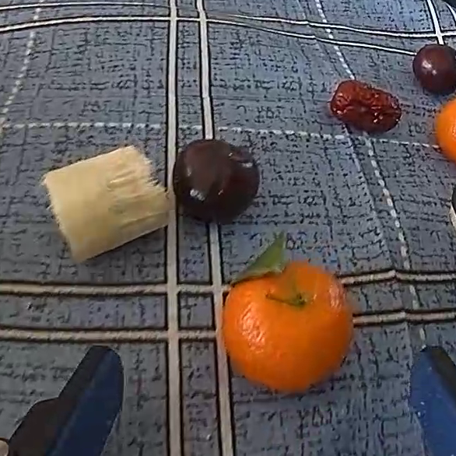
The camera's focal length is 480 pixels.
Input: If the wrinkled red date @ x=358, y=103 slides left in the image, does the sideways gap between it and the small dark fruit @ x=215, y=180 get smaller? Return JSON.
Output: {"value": "yes"}
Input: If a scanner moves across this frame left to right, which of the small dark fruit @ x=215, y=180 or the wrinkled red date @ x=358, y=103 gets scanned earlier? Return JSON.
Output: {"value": "the small dark fruit"}
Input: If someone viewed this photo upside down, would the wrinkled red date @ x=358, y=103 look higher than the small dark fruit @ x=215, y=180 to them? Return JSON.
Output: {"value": "no"}
